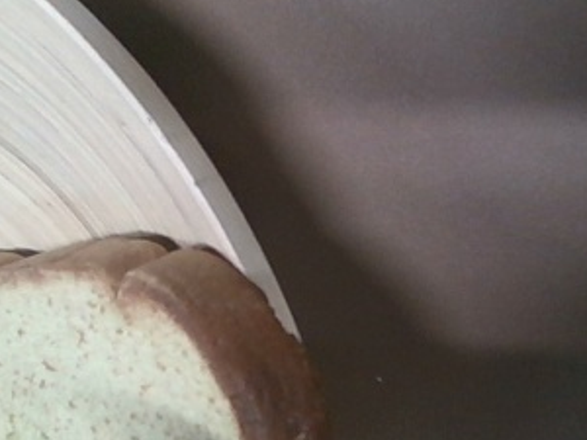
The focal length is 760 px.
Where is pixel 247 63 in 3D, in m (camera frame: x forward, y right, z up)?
(0.187, -0.011, 0.038)

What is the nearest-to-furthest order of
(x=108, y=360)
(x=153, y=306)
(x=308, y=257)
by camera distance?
(x=153, y=306) < (x=108, y=360) < (x=308, y=257)

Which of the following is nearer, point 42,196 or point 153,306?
point 153,306

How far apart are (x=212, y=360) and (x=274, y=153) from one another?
0.065m

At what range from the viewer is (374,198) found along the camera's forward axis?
0.599 feet

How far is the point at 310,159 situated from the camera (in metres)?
0.187

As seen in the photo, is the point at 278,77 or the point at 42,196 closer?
the point at 278,77

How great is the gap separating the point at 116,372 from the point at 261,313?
0.142 feet

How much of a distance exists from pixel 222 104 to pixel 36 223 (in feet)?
0.217

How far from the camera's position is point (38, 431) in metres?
0.207

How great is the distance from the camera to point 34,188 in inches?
8.25

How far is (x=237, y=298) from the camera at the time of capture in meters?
0.151

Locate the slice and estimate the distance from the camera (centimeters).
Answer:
[110, 394], 17.7 centimeters

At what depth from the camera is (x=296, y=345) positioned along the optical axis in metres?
0.152

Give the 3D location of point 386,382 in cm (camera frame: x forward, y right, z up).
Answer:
(19.8, 2.5, -4.3)

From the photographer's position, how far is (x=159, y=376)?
0.160 meters

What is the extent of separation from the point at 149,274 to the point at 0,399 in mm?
89

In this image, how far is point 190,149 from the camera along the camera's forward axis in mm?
155
